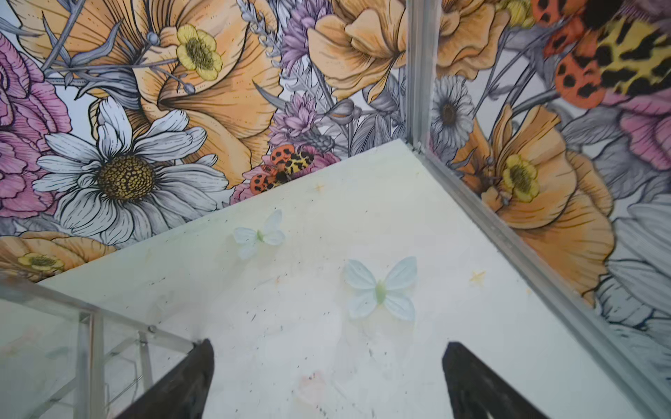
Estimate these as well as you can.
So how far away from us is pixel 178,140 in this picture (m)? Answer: 0.41
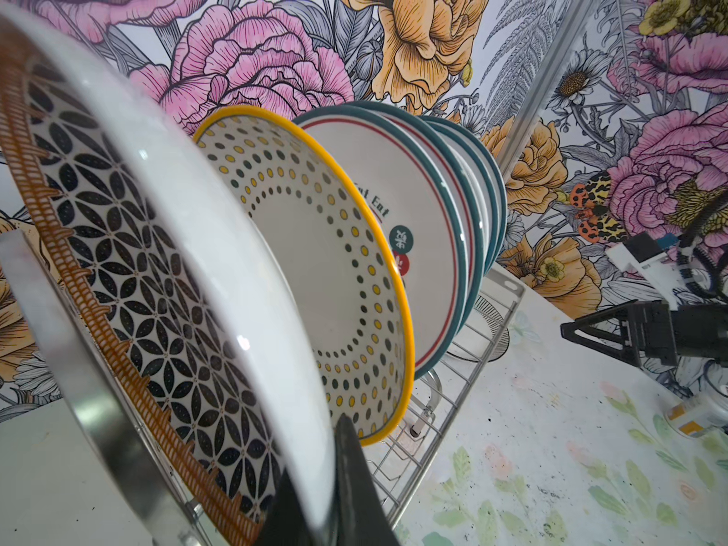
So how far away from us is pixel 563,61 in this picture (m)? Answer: 0.75
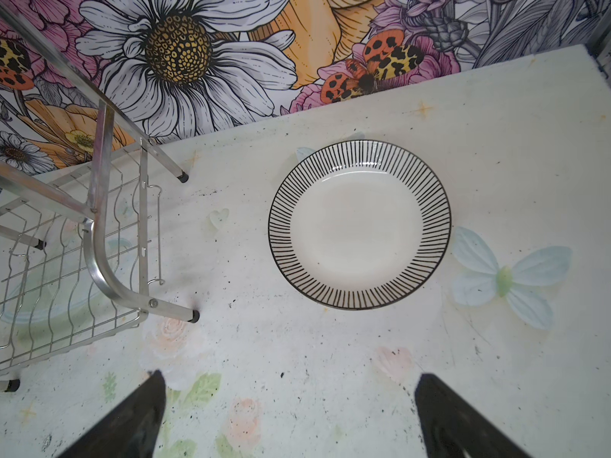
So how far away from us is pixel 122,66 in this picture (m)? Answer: 0.37
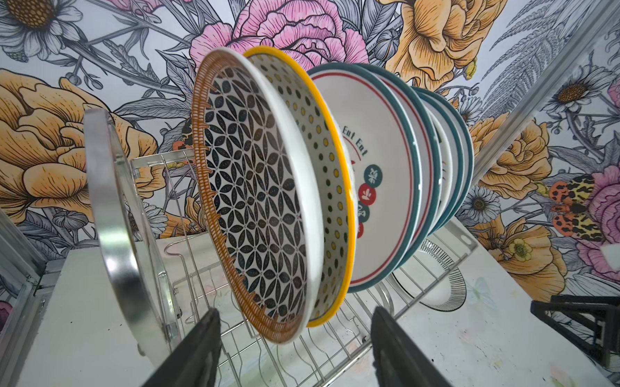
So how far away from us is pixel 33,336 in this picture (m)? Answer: 0.37
